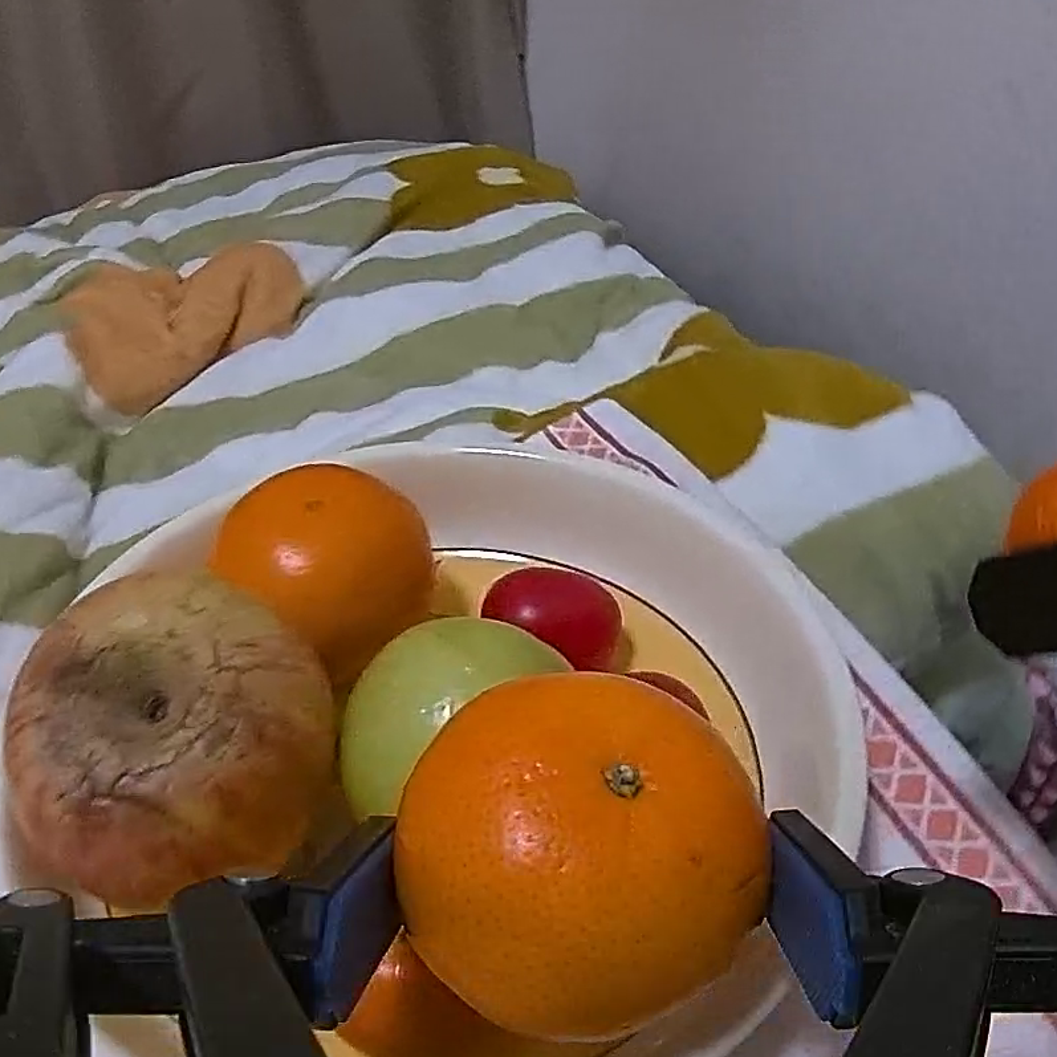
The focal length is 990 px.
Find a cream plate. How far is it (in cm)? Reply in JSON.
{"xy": [569, 509], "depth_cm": 27.7}
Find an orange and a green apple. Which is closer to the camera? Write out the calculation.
Orange: pixel (584, 850), depth ≈ 12.3 cm
Green apple: pixel (429, 671), depth ≈ 19.1 cm
Comparison: 12.3 < 19.1
Answer: orange
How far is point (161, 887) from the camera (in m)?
0.166
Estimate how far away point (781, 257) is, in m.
0.894
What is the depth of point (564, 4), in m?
1.026
